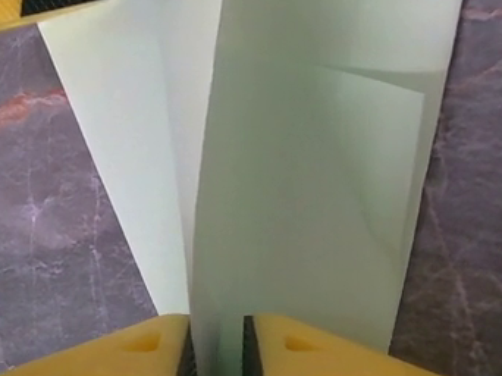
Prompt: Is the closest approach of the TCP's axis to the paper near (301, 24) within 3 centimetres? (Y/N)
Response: N.

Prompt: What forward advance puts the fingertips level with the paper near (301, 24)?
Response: 2.2 centimetres.

